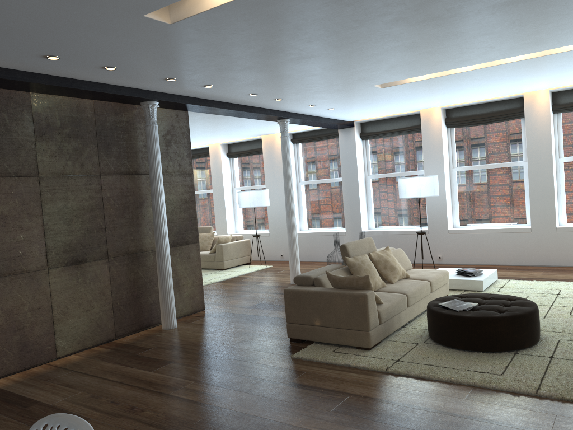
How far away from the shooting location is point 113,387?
176 inches

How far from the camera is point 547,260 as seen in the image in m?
8.59

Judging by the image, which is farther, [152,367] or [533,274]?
[533,274]

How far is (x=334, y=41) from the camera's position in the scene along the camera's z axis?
183 inches

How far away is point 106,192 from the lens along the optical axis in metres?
6.01

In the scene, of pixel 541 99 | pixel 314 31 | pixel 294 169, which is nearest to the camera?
pixel 314 31

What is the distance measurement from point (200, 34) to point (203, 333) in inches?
137

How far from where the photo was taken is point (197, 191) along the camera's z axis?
13.8 meters

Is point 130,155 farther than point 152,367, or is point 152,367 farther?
point 130,155

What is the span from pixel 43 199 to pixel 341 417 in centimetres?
388

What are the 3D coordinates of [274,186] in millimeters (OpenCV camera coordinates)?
(-286, -673, 11813)

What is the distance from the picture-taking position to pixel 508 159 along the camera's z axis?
9.16 m

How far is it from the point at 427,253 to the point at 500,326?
17.7ft

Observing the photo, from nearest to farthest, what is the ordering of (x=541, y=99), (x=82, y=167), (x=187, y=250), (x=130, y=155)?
(x=82, y=167), (x=130, y=155), (x=187, y=250), (x=541, y=99)

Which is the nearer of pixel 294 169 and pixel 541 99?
pixel 541 99

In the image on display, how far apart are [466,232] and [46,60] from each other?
24.8ft

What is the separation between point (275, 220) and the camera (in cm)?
1189

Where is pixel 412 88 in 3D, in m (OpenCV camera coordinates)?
(1.83, -1.85, 7.23)

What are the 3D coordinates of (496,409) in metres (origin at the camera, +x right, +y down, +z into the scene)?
(1.47, 1.36, 3.48)

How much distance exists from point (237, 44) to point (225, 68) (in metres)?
0.81

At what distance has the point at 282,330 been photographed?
5881 millimetres

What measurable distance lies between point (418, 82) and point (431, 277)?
267 centimetres

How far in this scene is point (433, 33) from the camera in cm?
464
